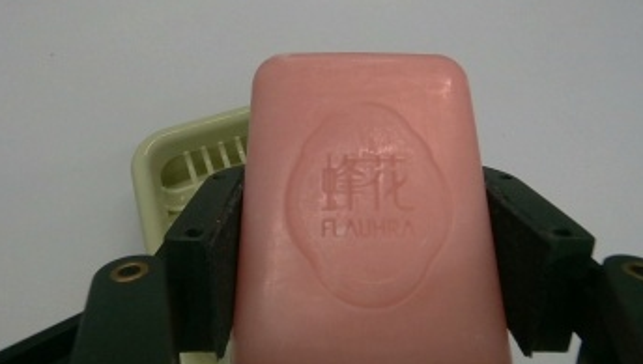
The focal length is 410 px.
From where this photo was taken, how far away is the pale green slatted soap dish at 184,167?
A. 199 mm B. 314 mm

A.

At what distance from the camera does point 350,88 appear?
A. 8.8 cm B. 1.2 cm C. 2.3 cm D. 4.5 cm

A.

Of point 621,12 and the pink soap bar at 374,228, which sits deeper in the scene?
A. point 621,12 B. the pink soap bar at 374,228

A.

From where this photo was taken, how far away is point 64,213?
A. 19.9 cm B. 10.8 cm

A.

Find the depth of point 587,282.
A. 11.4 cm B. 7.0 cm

B.

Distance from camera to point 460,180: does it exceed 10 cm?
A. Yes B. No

B.

